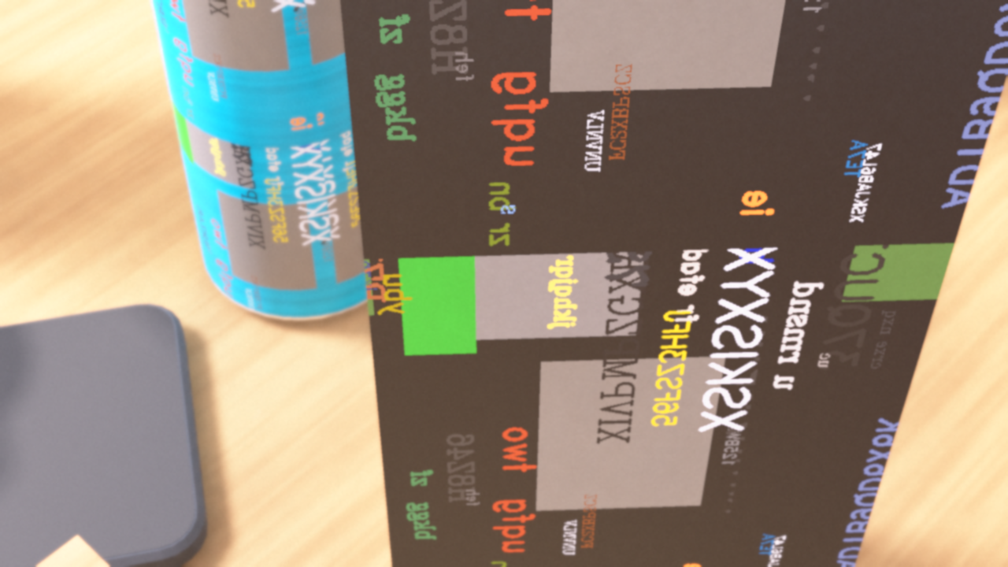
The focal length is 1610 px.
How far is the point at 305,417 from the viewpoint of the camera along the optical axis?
0.385 metres

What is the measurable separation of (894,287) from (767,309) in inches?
0.65

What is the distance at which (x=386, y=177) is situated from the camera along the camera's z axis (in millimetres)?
189

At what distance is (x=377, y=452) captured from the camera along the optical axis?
37.9 cm

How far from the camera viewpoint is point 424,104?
0.593 feet

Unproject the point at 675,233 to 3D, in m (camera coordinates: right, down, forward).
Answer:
(0.021, -0.006, 0.198)

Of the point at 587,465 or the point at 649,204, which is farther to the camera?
the point at 587,465

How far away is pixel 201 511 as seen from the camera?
35.9cm

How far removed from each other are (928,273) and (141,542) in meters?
0.206

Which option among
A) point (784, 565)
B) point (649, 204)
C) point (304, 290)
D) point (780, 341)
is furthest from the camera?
point (304, 290)

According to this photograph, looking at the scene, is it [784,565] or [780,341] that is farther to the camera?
[784,565]

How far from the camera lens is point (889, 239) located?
0.201m

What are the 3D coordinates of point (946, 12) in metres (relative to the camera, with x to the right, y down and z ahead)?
(0.048, -0.029, 0.174)

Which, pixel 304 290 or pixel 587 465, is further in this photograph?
pixel 304 290

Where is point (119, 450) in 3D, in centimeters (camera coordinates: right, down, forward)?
(-8.8, 3.8, 36.9)

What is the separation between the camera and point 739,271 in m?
0.204

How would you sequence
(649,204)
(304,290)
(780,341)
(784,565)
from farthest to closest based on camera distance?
(304,290)
(784,565)
(780,341)
(649,204)

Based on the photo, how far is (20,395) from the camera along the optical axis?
37.9cm

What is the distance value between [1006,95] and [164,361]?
249 millimetres

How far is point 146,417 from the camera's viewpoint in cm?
37.5

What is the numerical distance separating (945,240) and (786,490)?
5.6 cm

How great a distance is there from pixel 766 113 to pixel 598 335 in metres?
0.042

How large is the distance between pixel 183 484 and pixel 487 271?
0.594 ft
